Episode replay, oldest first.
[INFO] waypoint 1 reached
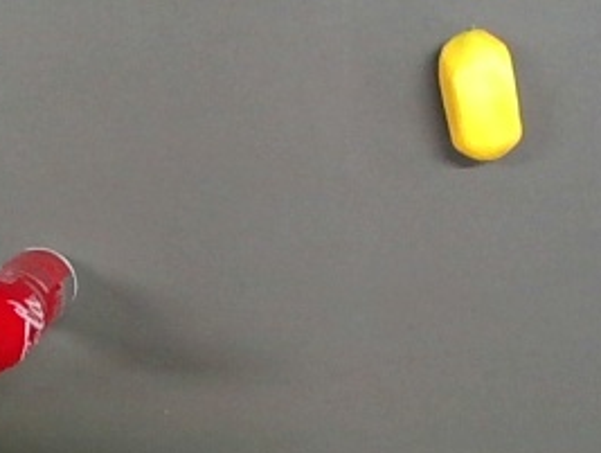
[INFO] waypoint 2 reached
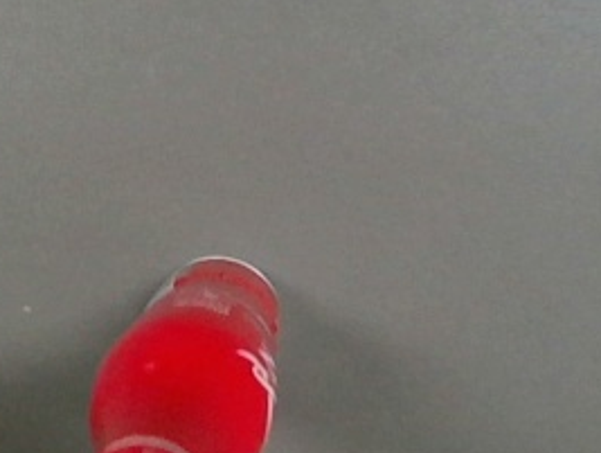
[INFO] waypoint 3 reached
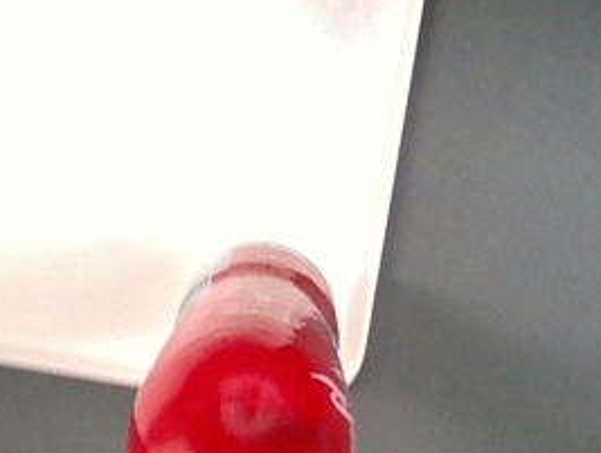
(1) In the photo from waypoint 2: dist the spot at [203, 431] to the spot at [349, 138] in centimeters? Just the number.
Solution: 16.6
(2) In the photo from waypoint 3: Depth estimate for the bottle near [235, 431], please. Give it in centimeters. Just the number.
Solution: 16.0
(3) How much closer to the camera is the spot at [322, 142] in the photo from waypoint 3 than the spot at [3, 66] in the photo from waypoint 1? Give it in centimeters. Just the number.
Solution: 17.6
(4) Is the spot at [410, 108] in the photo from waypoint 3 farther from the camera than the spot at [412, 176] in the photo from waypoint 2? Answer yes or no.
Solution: yes
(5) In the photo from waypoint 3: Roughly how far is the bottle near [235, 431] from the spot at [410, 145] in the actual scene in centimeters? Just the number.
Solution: 26.7
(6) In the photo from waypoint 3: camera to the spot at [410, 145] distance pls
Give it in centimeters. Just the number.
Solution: 40.8
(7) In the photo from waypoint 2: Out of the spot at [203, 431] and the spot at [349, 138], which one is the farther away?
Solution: spot at [349, 138]
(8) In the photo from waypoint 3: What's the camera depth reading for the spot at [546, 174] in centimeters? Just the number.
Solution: 40.9
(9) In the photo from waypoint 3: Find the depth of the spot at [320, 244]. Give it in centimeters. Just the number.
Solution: 41.1
